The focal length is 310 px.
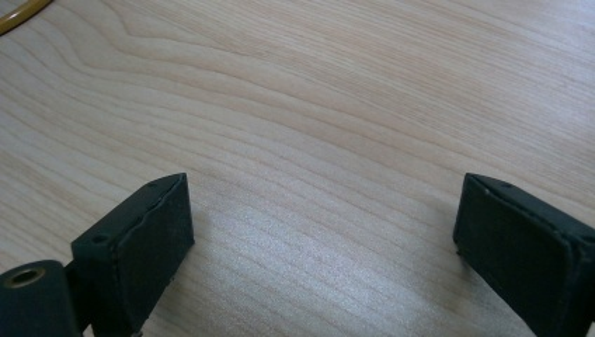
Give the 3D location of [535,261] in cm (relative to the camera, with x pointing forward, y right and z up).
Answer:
(6.1, 4.8, -1.9)

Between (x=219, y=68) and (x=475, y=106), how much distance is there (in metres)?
0.11

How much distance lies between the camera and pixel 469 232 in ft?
0.27

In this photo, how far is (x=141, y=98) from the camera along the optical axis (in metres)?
0.13

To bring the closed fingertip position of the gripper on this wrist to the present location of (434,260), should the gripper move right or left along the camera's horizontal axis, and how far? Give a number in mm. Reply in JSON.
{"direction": "right", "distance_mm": 35}

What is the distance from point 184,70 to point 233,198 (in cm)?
6.7

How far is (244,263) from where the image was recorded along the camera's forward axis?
98 millimetres

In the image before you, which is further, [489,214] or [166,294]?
[166,294]

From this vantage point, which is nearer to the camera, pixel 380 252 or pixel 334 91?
pixel 380 252

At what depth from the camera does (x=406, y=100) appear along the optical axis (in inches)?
5.02

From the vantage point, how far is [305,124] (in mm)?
122

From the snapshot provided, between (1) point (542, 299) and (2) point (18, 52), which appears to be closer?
(1) point (542, 299)

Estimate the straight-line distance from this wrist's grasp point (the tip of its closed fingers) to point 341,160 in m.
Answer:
0.01

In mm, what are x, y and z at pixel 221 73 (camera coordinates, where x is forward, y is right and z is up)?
(135, -34, 42)

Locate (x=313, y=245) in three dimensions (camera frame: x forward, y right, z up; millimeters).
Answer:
(100, 5, -25)

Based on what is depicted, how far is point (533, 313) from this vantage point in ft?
0.20

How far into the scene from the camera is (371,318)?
9.0cm

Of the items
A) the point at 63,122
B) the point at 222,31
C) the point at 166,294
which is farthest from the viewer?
the point at 222,31

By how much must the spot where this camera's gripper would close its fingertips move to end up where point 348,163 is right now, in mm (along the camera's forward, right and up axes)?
(2, 10, 8)

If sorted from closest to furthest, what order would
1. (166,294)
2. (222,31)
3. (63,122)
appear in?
(166,294) < (63,122) < (222,31)

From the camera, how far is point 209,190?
0.359ft

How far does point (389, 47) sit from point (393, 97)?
0.03 m

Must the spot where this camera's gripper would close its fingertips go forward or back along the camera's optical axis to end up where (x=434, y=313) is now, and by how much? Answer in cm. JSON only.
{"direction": "back", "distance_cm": 2.2}

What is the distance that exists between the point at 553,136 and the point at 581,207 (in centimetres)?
2.9

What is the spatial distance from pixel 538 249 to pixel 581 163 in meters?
0.08

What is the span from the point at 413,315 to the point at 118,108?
134 millimetres

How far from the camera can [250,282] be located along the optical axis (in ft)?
0.31
